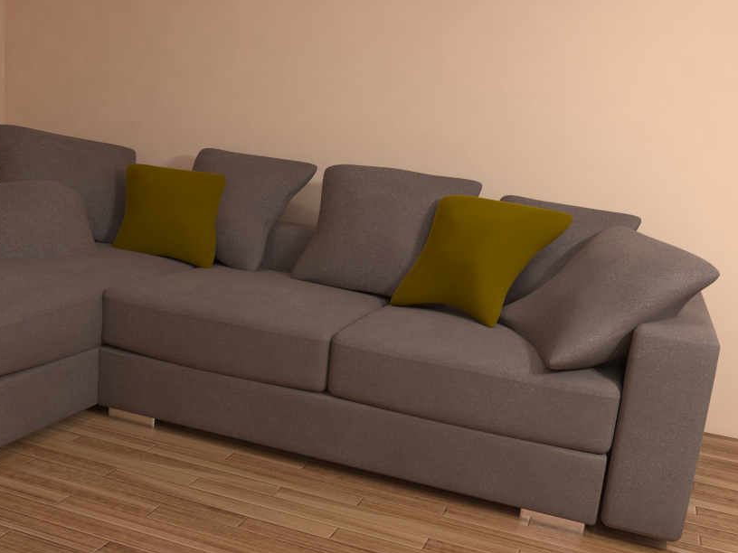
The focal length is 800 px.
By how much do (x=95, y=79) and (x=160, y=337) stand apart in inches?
90.4

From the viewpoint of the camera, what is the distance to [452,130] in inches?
162

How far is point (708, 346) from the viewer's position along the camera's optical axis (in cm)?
250

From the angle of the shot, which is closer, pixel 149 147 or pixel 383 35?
pixel 383 35

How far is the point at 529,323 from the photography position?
2.99 meters

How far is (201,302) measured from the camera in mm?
3125

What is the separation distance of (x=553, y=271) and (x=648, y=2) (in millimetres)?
1430

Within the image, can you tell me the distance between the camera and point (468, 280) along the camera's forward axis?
3.17 metres

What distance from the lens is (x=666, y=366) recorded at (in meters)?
2.55

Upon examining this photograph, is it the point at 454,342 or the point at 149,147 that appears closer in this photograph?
the point at 454,342

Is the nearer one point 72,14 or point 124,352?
point 124,352

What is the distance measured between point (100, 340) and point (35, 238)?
0.59m

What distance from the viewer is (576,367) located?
8.85ft

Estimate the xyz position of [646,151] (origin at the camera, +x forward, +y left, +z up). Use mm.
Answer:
(3840, -1316, 594)

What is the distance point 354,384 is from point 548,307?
2.49 ft

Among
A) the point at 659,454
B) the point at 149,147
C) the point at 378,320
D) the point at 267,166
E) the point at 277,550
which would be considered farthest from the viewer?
the point at 149,147

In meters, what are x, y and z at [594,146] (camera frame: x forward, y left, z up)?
(3.91, -1.09, 0.63)

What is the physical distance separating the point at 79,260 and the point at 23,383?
0.80 m

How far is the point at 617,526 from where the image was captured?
268 cm

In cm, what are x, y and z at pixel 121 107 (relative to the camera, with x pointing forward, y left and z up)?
(474, 146, 100)

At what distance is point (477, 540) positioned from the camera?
2.62m

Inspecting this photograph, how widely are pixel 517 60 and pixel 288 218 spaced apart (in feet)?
4.85

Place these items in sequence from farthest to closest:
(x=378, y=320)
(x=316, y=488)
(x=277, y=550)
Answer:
(x=378, y=320), (x=316, y=488), (x=277, y=550)
